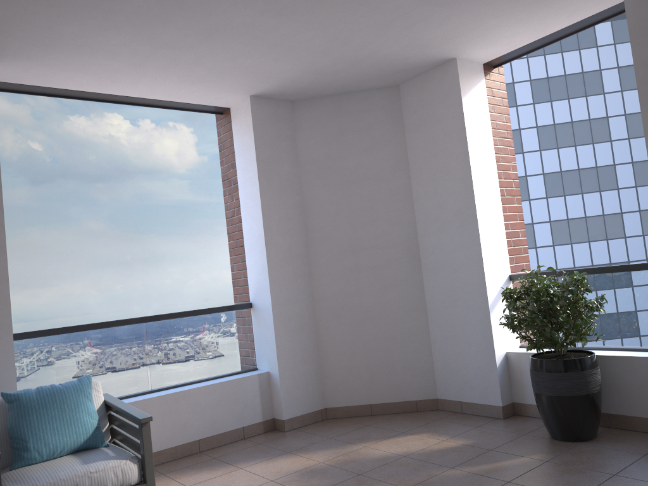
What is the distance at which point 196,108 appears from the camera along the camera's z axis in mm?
5078

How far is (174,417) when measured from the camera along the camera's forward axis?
4.30 metres

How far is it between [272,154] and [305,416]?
2.31 meters

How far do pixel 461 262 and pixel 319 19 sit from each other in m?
2.21

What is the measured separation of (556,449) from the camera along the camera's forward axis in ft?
11.7

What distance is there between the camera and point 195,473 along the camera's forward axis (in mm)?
3888

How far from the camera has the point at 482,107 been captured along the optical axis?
469cm

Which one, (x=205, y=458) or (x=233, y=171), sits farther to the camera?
(x=233, y=171)

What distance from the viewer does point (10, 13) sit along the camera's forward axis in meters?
3.13

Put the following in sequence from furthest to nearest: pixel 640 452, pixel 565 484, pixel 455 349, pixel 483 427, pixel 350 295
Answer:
1. pixel 350 295
2. pixel 455 349
3. pixel 483 427
4. pixel 640 452
5. pixel 565 484

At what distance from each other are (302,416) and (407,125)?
271 cm

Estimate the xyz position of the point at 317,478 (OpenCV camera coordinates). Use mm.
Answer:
(-38, 1478, 3529)

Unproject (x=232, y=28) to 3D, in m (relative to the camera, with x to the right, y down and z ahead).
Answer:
(-0.59, -1.38, 3.60)

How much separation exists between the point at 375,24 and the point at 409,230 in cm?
185

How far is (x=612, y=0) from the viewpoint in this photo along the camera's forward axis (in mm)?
3828

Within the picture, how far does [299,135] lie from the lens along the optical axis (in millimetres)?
5152

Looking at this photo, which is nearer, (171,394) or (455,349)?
(171,394)

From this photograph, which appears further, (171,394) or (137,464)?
(171,394)

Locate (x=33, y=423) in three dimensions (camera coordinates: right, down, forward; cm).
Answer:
(-160, 99, 308)

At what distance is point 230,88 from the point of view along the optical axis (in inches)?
184

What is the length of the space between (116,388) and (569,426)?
10.6ft

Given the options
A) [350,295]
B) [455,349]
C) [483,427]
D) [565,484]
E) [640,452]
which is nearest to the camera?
[565,484]

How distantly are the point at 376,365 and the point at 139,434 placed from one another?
2.38 meters
